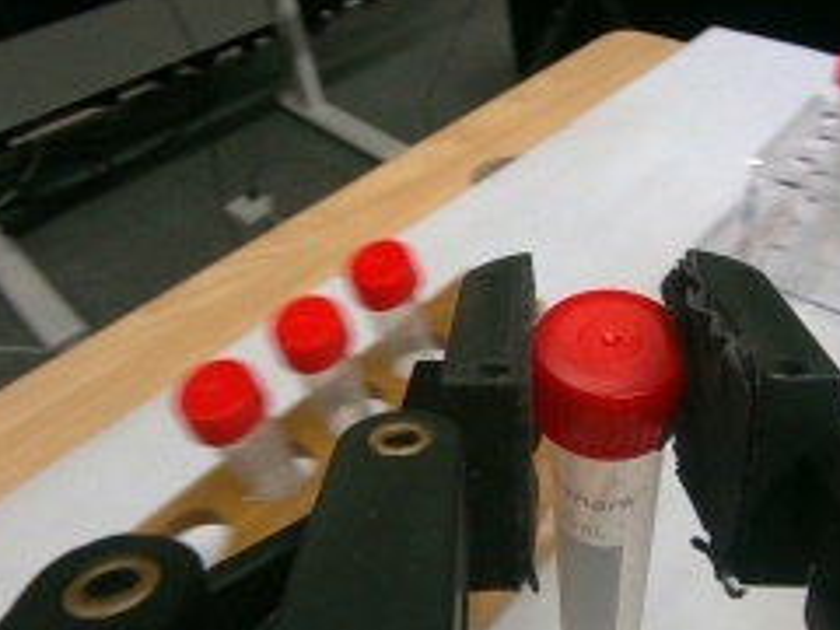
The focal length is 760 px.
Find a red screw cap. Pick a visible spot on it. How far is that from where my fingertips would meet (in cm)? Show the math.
Where the fingertips would meet: at (600, 345), depth ≈ 11.4 cm
Red screw cap: at (610, 362), depth ≈ 8.7 cm
Forward = object depth - fingertip depth = 8.7 - 11.4 = -2.7 cm
Right of the fingertips ≈ -0.1 cm
Down from the fingertips ≈ 0.0 cm
Distance = √(forward² + right² + down²) = √((-2.7)² + (-0.1)² + 0.0²) = 2.7 cm
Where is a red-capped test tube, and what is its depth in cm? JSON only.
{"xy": [222, 407], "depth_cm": 18.7}
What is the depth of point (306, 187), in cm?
163.1
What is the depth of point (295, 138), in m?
1.803
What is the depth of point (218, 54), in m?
2.082
